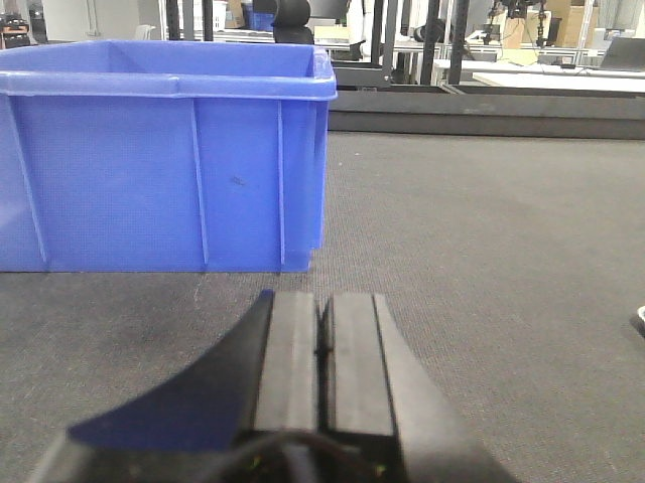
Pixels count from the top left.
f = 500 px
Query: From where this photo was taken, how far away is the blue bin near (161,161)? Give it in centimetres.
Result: 39.1 centimetres
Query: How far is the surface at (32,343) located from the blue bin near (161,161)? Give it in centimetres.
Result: 15.8 centimetres
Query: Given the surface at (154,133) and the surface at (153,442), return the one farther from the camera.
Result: The surface at (154,133)
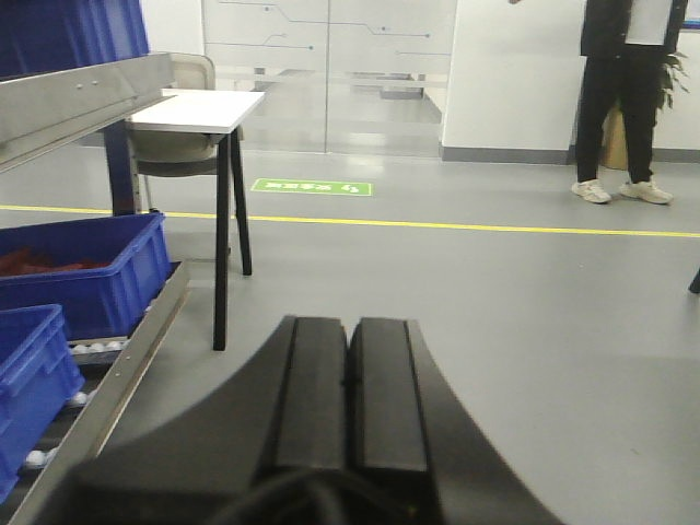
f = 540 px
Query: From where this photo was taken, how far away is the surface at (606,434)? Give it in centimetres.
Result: 141.9 centimetres
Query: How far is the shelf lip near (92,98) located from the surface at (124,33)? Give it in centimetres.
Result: 21.6 centimetres
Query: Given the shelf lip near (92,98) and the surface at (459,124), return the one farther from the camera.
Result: The surface at (459,124)
